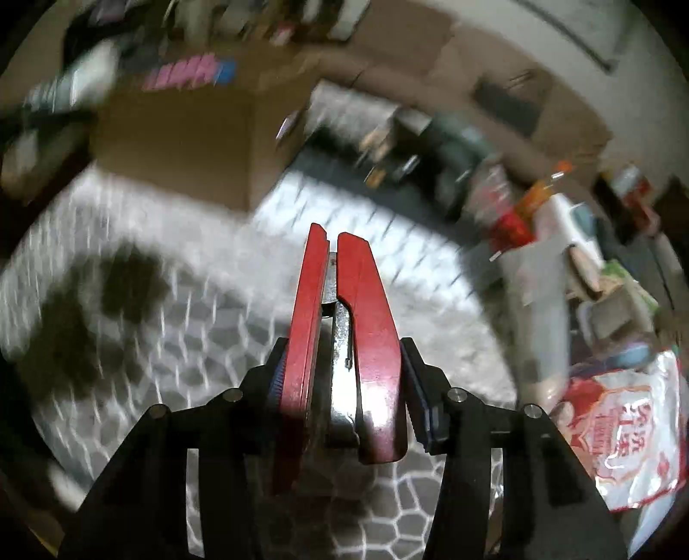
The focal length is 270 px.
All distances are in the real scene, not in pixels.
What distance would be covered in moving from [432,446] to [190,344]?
0.196 meters

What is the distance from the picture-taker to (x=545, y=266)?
0.739 ft

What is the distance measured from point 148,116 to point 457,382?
41.6 centimetres

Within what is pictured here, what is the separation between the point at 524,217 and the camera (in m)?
0.478

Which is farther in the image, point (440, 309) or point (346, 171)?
point (346, 171)

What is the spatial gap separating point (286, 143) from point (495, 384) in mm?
362

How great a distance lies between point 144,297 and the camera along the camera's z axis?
7.71 inches

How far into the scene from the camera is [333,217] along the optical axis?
1.007 ft

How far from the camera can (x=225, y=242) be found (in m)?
0.251

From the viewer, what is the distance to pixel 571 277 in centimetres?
26.7

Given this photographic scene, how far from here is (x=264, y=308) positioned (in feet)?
0.737

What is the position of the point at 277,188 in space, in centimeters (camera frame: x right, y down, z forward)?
(-8.1, -11.2, 31.2)

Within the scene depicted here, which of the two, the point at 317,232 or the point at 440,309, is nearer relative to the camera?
the point at 317,232

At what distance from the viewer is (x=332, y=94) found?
1.722 ft

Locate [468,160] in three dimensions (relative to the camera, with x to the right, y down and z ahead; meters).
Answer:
(0.198, -0.185, 0.355)

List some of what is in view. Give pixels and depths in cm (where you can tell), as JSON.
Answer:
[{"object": "box", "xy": [181, 142], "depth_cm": 20.9}, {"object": "red stapler", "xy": [345, 345]}]

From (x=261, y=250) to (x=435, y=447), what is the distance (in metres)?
0.235

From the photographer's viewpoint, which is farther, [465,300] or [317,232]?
[465,300]
